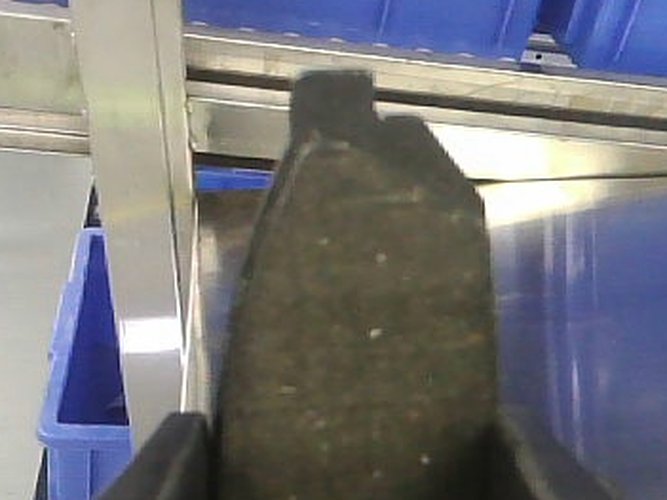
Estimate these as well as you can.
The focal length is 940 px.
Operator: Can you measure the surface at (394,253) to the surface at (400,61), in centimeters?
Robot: 58
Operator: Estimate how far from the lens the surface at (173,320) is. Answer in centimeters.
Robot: 69
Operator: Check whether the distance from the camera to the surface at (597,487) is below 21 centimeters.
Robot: yep
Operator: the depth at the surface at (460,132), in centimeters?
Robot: 66
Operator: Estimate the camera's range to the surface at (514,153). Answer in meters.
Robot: 0.67
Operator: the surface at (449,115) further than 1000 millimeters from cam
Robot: nope
